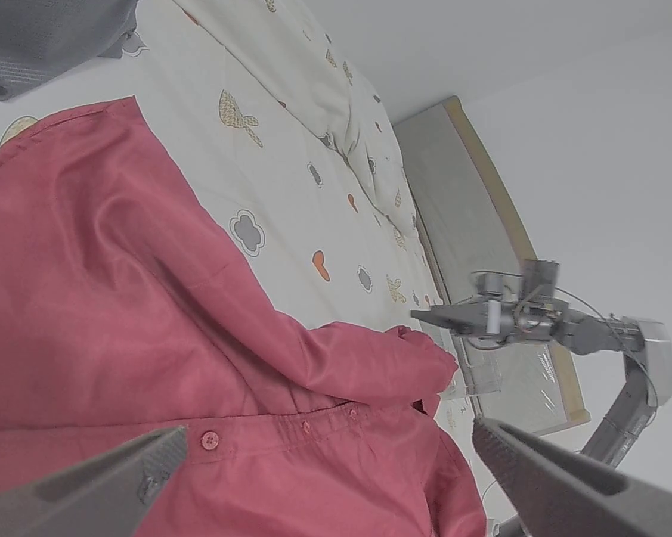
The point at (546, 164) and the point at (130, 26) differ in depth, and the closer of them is the point at (130, 26).
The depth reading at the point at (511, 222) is 117 centimetres.
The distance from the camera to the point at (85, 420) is 11 centimetres.
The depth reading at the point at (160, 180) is 19 centimetres.
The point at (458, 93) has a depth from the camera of 134 centimetres.
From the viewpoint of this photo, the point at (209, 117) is 30 centimetres away.
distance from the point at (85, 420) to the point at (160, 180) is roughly 16 centimetres
